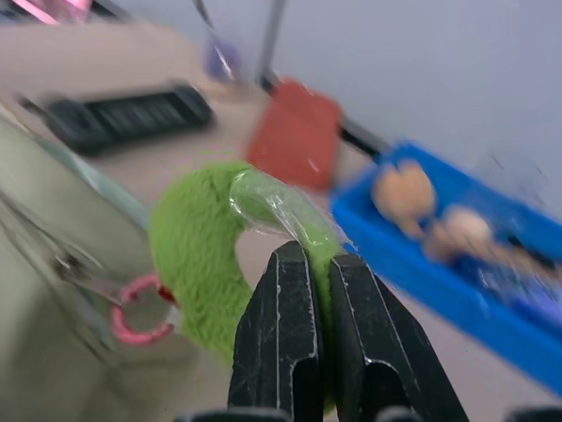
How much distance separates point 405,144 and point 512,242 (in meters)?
0.191

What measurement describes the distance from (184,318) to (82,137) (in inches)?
14.41

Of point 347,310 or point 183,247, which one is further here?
point 183,247

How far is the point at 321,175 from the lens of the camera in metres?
0.480

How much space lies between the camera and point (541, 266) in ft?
1.415

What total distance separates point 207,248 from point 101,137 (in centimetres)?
36.9

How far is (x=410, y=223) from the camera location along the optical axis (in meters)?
0.452

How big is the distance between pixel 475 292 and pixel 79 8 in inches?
43.57

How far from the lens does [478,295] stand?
0.338 m

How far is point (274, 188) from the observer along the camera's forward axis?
114 millimetres

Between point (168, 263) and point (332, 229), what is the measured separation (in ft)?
0.187

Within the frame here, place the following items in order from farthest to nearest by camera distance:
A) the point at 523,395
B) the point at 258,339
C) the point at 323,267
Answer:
the point at 523,395, the point at 323,267, the point at 258,339

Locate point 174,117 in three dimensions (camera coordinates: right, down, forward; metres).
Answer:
(-0.143, -0.127, 0.508)

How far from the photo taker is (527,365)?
0.339m

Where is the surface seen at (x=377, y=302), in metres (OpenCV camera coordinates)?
(0.018, 0.017, 0.068)

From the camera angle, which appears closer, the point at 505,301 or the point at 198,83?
the point at 505,301

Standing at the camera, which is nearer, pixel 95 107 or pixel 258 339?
pixel 258 339

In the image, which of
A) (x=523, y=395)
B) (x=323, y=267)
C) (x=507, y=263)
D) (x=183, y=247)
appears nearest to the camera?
(x=323, y=267)

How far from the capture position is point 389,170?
1.582 ft

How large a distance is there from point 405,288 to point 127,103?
16.24 inches

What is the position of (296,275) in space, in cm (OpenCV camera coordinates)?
(0.3, 1.3, 7.6)

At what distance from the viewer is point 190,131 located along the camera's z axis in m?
0.525

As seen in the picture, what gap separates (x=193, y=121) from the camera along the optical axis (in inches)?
20.34
